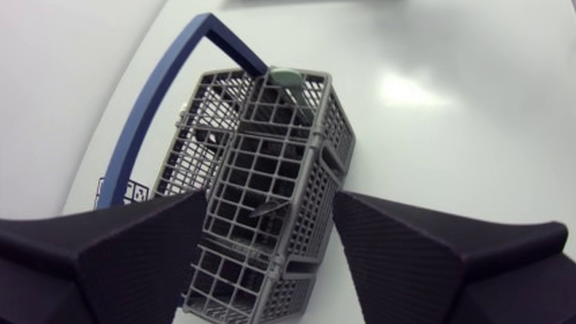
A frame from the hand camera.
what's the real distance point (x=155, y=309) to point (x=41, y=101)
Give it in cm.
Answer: 62.9cm
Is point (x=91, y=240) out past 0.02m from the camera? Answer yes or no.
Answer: Yes
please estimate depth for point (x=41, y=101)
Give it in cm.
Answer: 46.5cm
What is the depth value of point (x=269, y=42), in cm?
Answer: 45.8cm
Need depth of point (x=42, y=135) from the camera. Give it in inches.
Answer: 19.0in
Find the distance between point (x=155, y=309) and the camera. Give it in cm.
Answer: 7.0cm
